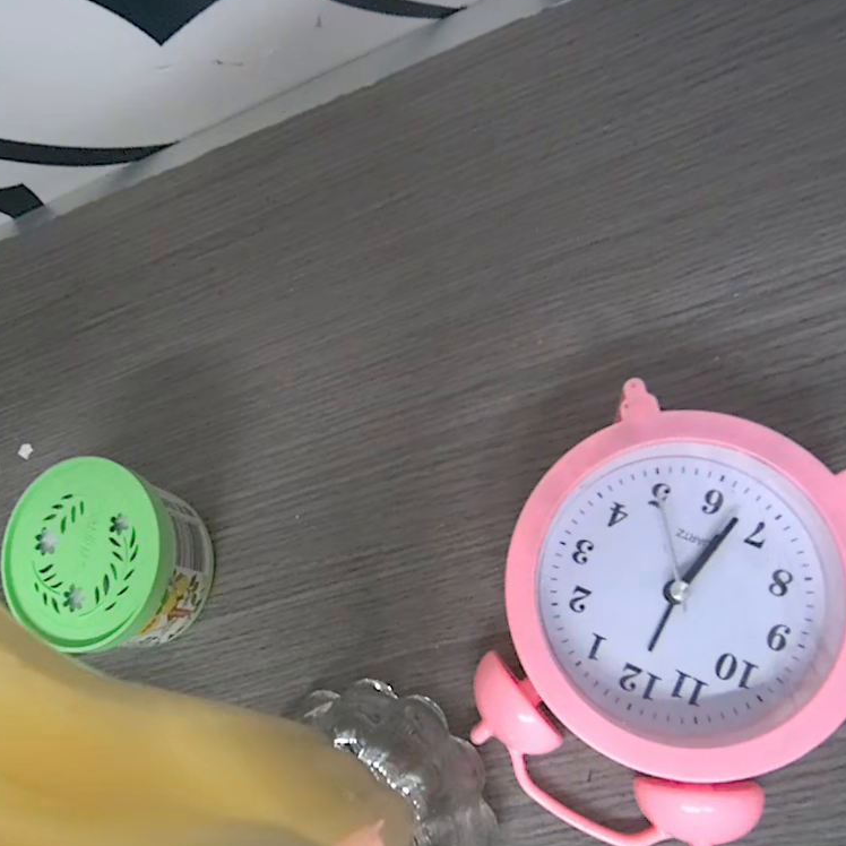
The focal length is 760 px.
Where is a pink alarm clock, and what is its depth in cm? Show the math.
Location: (696, 589)
Edges: (608, 842), (757, 425)
Apparent size = √((757 - 608)² + (842 - 425)²) = 443 px
Physical size ≈ 13.8 cm
Depth = focal length × physical size / apparent size = 760 × 13.8 / 443 = 23.7 cm
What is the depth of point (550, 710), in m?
0.27
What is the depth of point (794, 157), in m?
0.28
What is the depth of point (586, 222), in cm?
29.9
